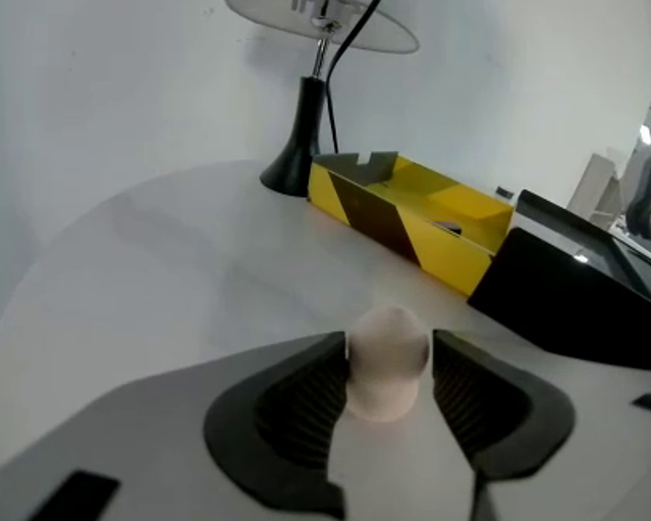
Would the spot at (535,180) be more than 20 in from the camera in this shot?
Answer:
Yep.
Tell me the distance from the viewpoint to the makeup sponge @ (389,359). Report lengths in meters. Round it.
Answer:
0.10 m.
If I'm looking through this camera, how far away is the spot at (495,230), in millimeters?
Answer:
293 mm.
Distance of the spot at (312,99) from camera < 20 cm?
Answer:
Nope.
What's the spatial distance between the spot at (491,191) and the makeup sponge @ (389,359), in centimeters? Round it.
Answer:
61 cm.
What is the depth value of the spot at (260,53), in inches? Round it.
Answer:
12 in.
